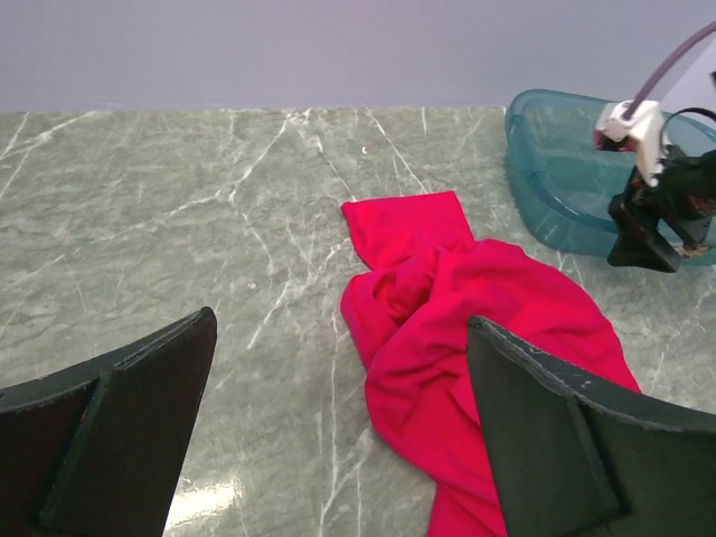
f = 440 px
distance camera the spot at pixel 580,177
(in cm) Digits only.
65.0
distance camera the spot at pixel 566,299
(in cm) Digits only.
43.5
dist the spot at pixel 580,177 to the spot at pixel 361,219? (in cm) Digits only.
37.0
